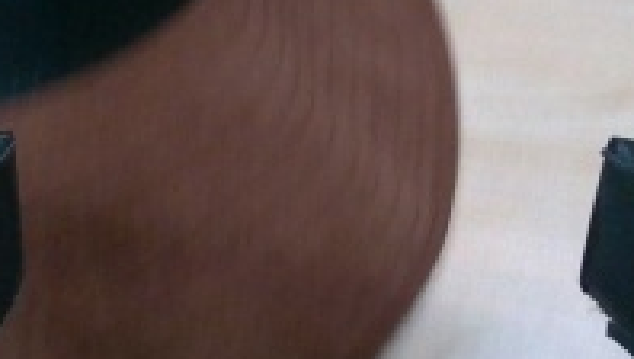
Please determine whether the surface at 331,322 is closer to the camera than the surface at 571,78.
Yes.
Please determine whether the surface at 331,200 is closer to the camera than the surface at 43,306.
No.
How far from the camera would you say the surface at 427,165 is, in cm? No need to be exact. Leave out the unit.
21
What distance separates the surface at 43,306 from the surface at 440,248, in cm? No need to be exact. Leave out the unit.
11
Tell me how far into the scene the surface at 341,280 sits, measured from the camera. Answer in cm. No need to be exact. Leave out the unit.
19
